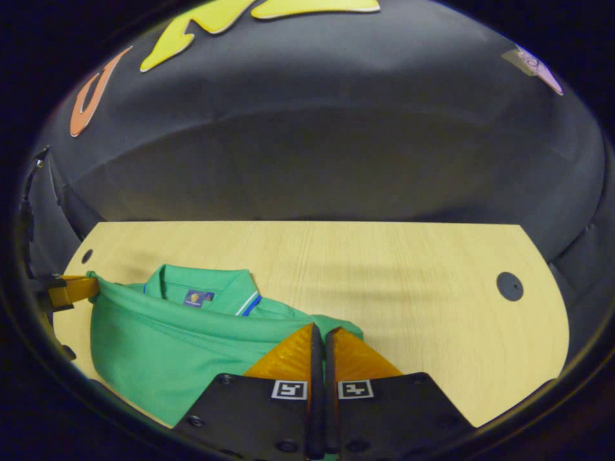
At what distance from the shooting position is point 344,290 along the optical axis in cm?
21.2

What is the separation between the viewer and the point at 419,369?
0.407 ft

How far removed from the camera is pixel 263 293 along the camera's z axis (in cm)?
21.8

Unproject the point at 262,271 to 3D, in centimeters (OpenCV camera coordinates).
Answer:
(-5.6, 5.6, 24.4)

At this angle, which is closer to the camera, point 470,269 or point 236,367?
point 236,367

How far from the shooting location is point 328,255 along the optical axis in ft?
0.840

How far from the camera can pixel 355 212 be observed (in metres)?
0.295

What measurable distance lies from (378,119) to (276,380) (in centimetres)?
25.7

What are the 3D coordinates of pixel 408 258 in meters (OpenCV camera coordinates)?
(0.128, 0.041, 0.237)

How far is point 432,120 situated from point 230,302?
1.062ft

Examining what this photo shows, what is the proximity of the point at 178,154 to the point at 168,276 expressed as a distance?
0.648 feet

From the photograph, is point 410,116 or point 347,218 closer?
point 410,116

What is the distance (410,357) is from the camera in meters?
0.137

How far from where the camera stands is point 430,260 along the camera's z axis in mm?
229

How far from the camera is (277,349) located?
3.94 inches

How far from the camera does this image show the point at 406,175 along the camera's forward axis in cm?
23.3

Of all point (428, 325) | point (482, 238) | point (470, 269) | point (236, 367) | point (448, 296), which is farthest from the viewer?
point (482, 238)

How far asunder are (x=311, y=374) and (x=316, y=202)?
9.70 inches

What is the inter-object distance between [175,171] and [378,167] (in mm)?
296

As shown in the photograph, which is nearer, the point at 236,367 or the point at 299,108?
the point at 236,367

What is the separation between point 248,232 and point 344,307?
19.0 cm

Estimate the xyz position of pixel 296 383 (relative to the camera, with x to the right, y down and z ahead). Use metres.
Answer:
(-0.006, 0.072, 0.063)

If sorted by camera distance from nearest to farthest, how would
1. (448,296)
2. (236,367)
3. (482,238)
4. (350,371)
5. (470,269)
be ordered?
(350,371) → (236,367) → (448,296) → (470,269) → (482,238)
